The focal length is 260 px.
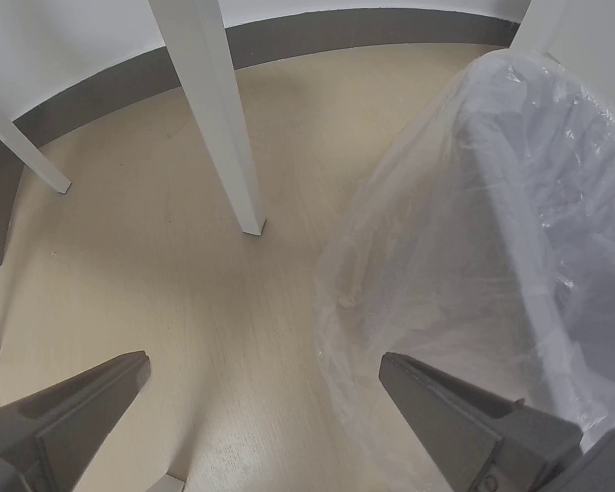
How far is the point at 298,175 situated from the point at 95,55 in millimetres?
439

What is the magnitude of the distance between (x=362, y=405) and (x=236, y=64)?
0.608 m

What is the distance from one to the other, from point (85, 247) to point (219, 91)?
333 millimetres

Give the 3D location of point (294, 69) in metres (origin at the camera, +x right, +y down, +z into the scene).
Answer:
(-0.016, -0.355, 0.450)

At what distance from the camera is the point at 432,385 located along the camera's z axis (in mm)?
69

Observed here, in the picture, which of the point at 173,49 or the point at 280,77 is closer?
the point at 173,49

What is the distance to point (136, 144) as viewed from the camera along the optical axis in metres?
0.365

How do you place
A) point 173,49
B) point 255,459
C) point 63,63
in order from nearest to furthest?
point 173,49, point 255,459, point 63,63

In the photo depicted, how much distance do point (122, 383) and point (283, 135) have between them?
38.6 cm

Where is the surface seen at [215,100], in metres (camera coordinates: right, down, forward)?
(-0.054, -0.090, 0.136)

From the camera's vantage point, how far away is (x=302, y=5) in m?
0.371

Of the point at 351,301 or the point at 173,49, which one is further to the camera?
the point at 351,301

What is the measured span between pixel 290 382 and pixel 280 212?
0.205 meters

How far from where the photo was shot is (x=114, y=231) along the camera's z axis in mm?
305

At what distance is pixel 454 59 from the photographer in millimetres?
509

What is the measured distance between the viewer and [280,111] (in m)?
0.401

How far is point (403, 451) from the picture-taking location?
0.238 metres

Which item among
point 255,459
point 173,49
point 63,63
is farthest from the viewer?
point 63,63

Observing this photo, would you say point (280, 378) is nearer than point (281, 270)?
Yes

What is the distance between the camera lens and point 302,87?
42.9 cm

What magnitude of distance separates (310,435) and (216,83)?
1.057ft

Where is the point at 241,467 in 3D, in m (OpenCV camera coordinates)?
(-0.060, 0.240, 0.217)

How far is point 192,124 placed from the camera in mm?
386
